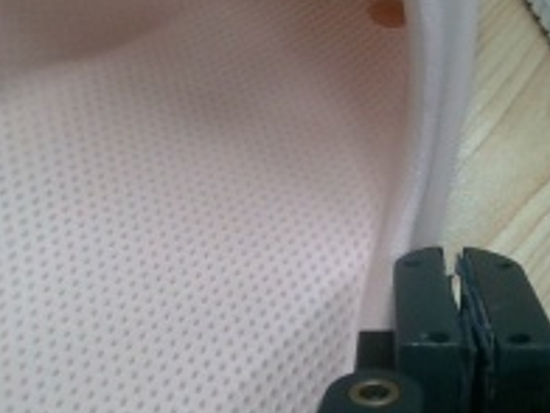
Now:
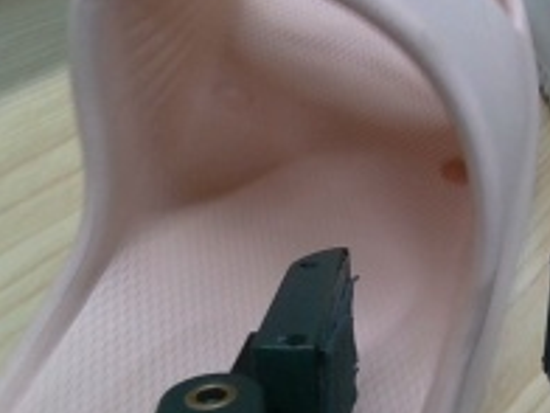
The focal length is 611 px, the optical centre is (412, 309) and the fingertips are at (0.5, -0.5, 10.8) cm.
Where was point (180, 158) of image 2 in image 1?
[39, 0]
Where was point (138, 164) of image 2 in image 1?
out of view
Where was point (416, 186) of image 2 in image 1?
[342, 33]
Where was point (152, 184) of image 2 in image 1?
[1, 30]
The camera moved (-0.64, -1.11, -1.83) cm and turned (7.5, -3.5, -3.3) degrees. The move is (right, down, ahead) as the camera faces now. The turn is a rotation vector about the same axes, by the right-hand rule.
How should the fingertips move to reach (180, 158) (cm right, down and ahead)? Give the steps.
Same point in image 1: (39, 0)
Lens distortion: small
Without the rotation = (39, 0) rotated by (-7.5, 3.5, 3.3) degrees = (121, 85)
Parallax in y = 85 - 158 = -73 px
Pixels from centre = 85 - 309 = -224 px
Depth = (focal length * move down - pixels from centre * move ahead) / parallax = (611 * (-1.11) - (-224) * (-1.83)) / (-73) = (-678.21 - 409.92) / (-73) = -1088.13 / (-73) = 14.9 cm
Right of the camera = (x - centre x) * depth / focal length = (180 - 412) * 14.9 / 611 = -5.7 cm
Down from the camera = (y - centre y) * depth / focal length = (158 - 309) * 14.9 / 611 = -3.7 cm
Offset = (right, down, depth) - fingertips = (-5.7, -3.7, 14.9) - (0.5, -0.5, 10.8) = (-6.2, -3.2, 4.1) cm
If I closed now, would that point be between the fingertips? no
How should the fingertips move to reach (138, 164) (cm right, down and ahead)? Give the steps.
Same point in image 1: out of view, so can't triangulate
Estimated depth: about 14.8 cm
Right of the camera = (x - centre x) * depth / focal length = (138 - 412) * 14.8 / 611 = -6.6 cm
Down from the camera = (y - centre y) * depth / focal length = (164 - 309) * 14.8 / 611 = -3.5 cm
Offset = (right, down, depth) - fingertips = (-6.6, -3.5, 14.8) - (0.5, -0.5, 10.8) = (-7.1, -3.0, 4.0) cm
If I closed now, would that point be between the fingertips? no
